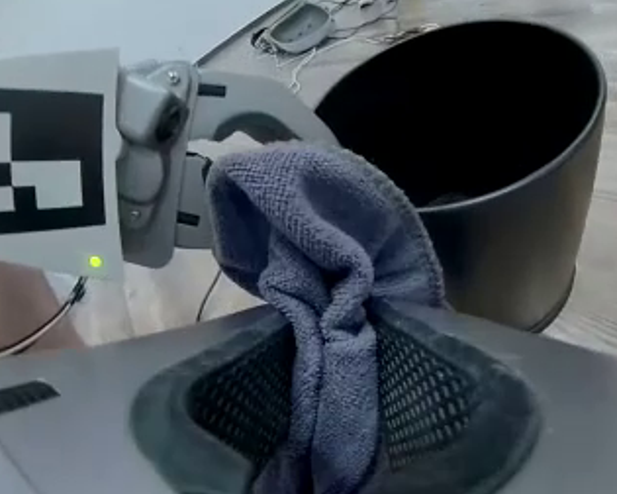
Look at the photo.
Does the surface at (173,242) or the surface at (306,344) sit farther from the camera? The surface at (173,242).
is the surface at (192,218) more distant from the lens than the surface at (302,181)
Reply YES or NO. YES.
please estimate depth for the surface at (296,234)
Report lengths in centimetres. 9.6 centimeters.
What is the distance between the camera and the surface at (388,340)? Report lengths in centimetres. 10.0 centimeters.
Estimate the camera's range to the surface at (424,275). Report lengths in centimetres. 10.9 centimeters.
